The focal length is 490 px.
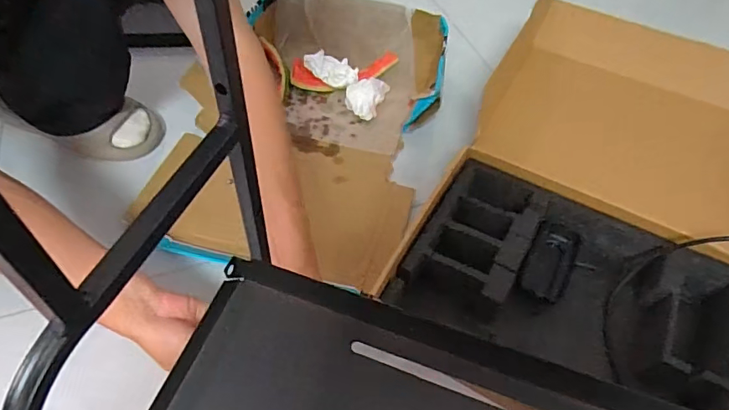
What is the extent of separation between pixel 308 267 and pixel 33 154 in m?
0.56

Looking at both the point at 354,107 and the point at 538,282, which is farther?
the point at 354,107

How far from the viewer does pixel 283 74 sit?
0.81 m

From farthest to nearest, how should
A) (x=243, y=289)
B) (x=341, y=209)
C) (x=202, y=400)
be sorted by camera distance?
(x=341, y=209) → (x=243, y=289) → (x=202, y=400)

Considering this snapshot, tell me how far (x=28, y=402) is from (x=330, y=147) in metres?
0.61

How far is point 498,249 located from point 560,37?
0.41 m

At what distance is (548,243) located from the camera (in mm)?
604

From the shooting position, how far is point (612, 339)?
55.5cm

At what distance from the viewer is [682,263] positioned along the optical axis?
1.794 ft

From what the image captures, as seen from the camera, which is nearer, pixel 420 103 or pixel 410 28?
pixel 420 103

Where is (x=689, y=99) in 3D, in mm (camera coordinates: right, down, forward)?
(490, -159, 742)

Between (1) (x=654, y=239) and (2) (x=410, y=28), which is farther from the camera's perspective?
(2) (x=410, y=28)

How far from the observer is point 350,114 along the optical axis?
79.2 cm

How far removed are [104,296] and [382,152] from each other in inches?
23.35

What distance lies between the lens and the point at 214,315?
265mm

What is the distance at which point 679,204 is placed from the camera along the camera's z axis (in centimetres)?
61.8

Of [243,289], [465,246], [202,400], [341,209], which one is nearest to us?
[202,400]

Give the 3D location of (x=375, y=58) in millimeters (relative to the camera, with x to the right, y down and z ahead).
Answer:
(20, -255, 858)

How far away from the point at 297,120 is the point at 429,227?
0.31m

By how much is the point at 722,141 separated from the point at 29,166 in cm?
102.5

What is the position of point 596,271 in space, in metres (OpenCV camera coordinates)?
(0.281, 0.081, 0.596)

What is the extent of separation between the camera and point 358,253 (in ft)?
2.06

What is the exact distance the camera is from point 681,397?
1.580 feet
